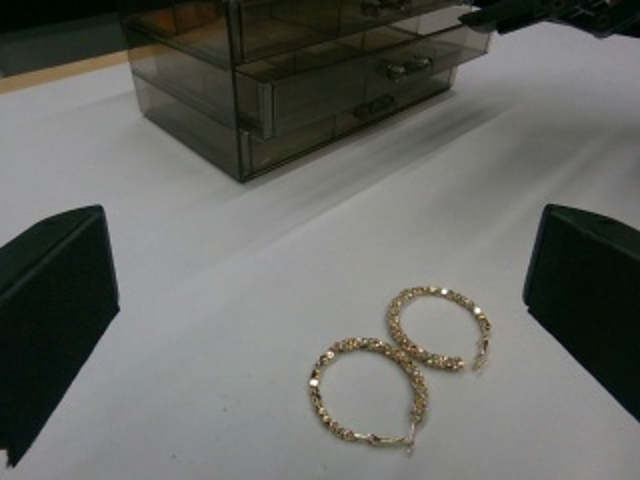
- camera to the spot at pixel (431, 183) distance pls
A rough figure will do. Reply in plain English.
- It's roughly 11 inches from the lens.
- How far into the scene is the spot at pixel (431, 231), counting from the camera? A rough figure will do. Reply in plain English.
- The spot at pixel (431, 231) sits about 10 inches away.
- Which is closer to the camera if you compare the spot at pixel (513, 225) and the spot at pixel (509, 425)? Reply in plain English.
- Going with the spot at pixel (509, 425).
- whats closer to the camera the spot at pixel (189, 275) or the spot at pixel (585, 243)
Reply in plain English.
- the spot at pixel (585, 243)
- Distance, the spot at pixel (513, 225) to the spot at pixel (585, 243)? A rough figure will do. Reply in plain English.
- The distance is about 7 inches.
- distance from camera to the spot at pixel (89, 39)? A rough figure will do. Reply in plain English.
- 61 inches or so.
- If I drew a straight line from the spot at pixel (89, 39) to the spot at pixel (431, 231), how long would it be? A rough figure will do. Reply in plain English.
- They're about 70 inches apart.
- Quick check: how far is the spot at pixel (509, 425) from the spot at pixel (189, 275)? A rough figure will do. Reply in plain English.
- approx 6 inches
